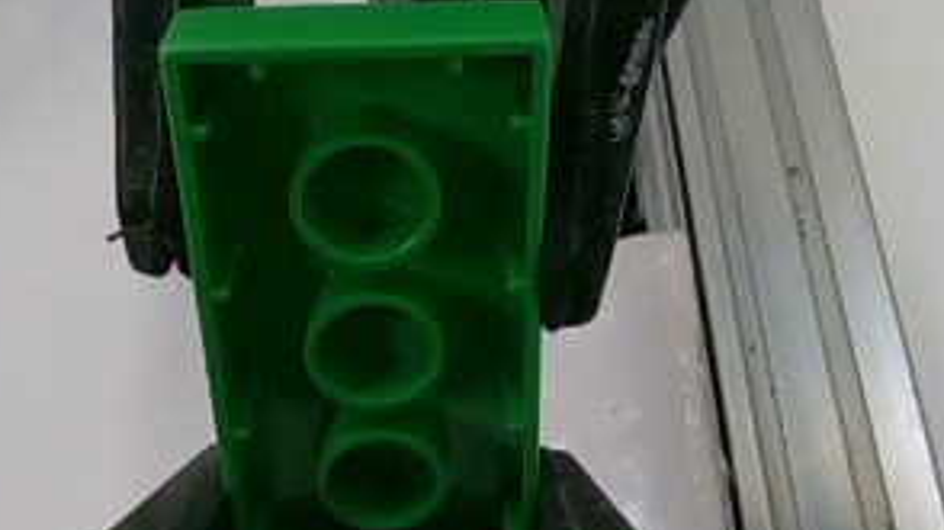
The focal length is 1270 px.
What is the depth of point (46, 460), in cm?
61.4
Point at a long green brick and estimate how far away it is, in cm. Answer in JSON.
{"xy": [358, 142], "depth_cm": 10.5}
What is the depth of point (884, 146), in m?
0.463
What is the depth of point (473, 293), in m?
0.120
